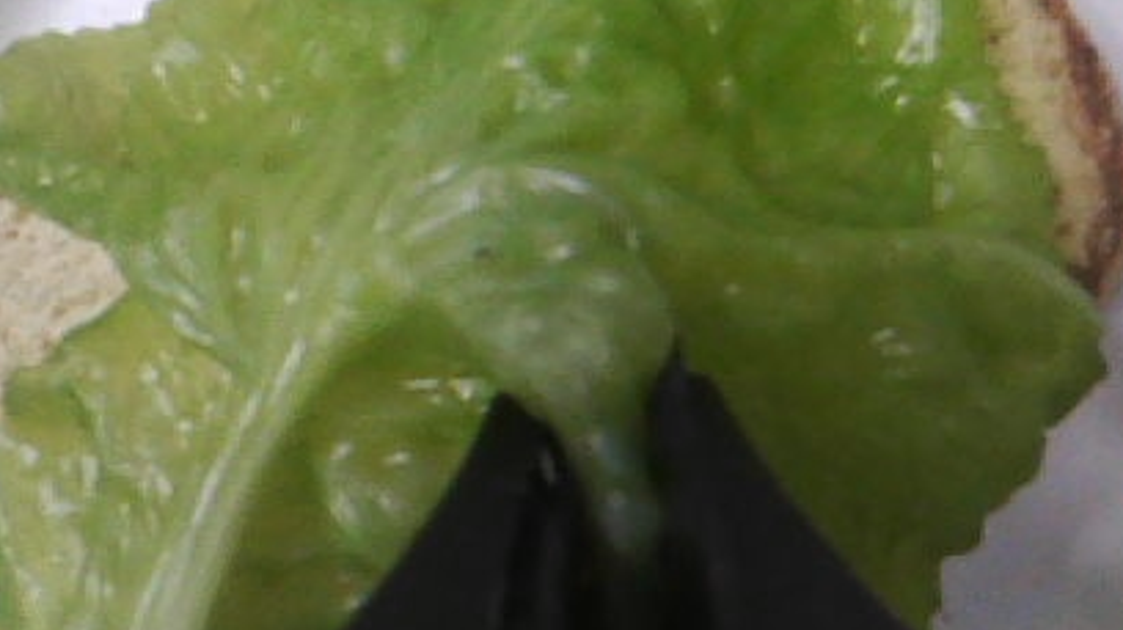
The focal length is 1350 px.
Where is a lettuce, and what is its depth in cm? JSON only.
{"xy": [461, 138], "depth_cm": 12.3}
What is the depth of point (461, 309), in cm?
11.1
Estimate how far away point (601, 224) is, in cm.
11.6
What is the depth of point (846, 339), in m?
0.124
